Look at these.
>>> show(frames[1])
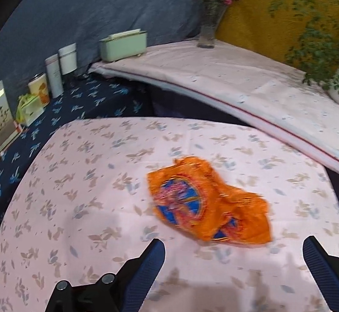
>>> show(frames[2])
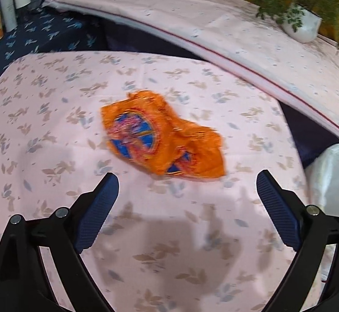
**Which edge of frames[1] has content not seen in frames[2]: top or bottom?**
top

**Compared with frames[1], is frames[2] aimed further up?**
no

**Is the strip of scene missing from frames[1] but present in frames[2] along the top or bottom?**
bottom

